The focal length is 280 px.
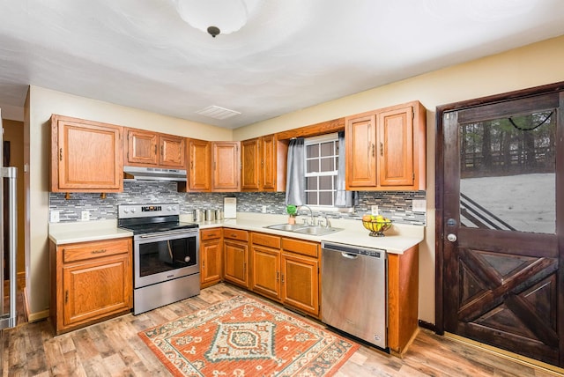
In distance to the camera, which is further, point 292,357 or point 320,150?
point 320,150

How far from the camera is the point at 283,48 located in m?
2.13

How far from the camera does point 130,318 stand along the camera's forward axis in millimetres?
2854

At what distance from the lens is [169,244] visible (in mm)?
3234

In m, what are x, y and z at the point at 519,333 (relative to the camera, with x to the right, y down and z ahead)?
(1.86, 1.13, 2.15)

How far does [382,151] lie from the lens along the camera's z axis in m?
2.63

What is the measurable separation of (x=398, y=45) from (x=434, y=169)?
3.77 feet

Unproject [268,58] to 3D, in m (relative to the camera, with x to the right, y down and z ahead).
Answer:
(-0.11, -1.07, 2.28)

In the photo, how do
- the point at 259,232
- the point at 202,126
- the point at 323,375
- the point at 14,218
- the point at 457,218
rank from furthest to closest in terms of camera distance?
the point at 202,126, the point at 259,232, the point at 457,218, the point at 323,375, the point at 14,218

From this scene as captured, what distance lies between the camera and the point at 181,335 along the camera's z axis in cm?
251

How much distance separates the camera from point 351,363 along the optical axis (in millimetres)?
2127

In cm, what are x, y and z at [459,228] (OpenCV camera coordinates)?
(157, 35, 243)

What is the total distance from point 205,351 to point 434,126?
282 centimetres

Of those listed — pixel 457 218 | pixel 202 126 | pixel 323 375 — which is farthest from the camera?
pixel 202 126

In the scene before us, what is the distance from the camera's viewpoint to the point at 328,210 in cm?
349

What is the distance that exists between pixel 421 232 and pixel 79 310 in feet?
10.9

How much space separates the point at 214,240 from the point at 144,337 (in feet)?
4.77

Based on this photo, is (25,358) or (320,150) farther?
(320,150)

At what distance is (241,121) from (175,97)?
1.25m

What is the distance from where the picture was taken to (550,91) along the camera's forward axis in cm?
204

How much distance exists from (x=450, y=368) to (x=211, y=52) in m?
3.02

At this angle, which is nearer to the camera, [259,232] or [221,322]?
[221,322]

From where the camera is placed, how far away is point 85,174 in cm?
290
